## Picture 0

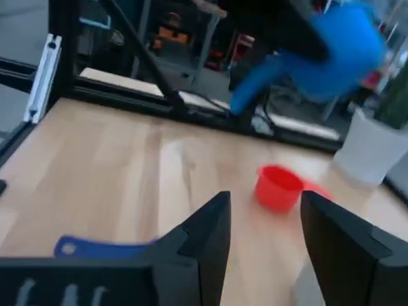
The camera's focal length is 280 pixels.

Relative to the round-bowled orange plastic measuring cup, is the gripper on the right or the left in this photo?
Left
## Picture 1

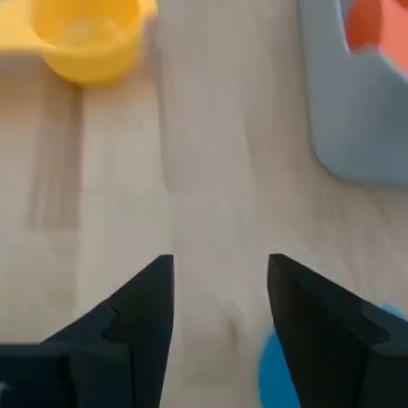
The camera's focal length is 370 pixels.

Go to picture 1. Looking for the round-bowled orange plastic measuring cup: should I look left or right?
Left
